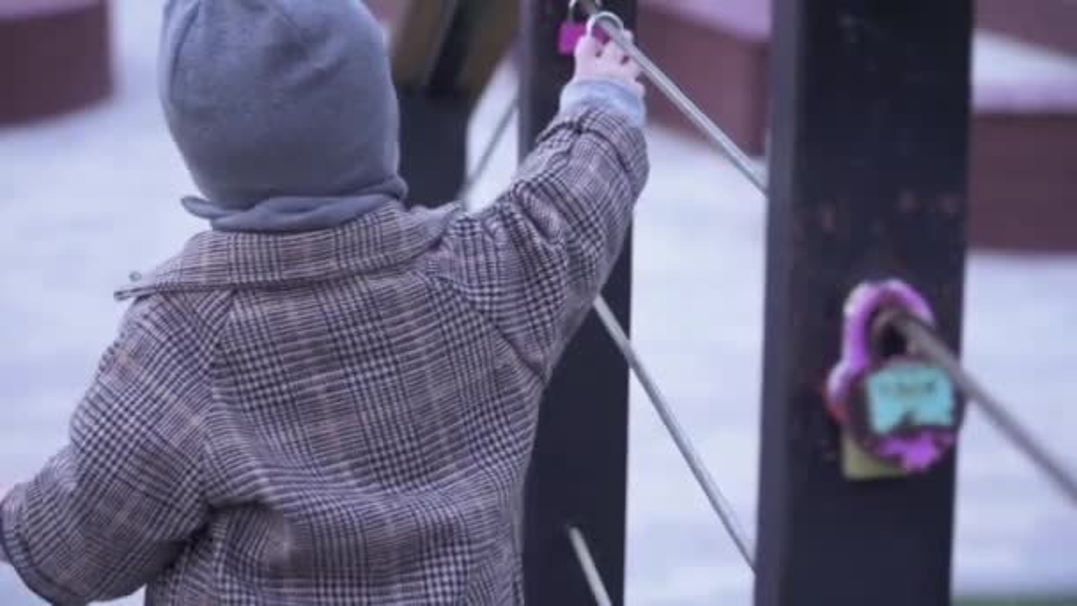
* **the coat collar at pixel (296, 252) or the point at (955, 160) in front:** point at (955, 160)
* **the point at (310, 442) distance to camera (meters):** 2.0
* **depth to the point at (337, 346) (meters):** 2.0
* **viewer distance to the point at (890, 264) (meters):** 1.6
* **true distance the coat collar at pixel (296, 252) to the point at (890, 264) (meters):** 0.5
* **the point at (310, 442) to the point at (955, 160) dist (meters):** 0.6
